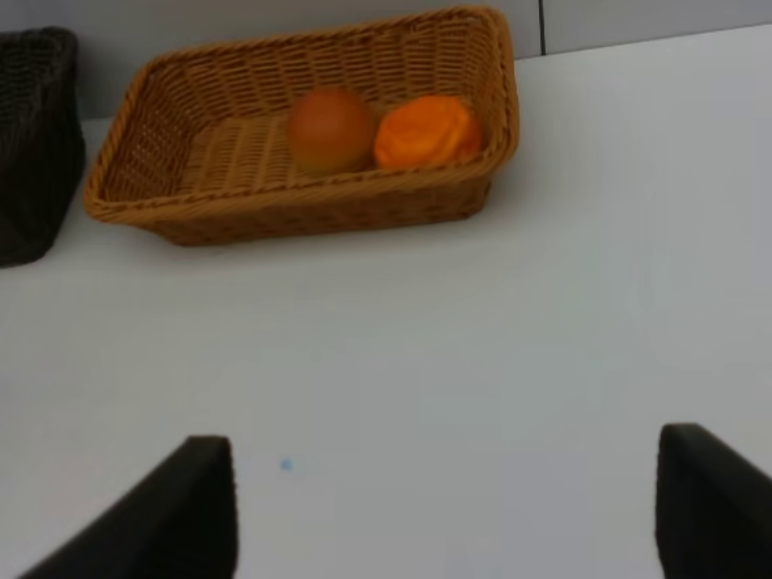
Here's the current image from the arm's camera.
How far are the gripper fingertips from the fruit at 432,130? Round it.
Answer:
roughly 41 cm
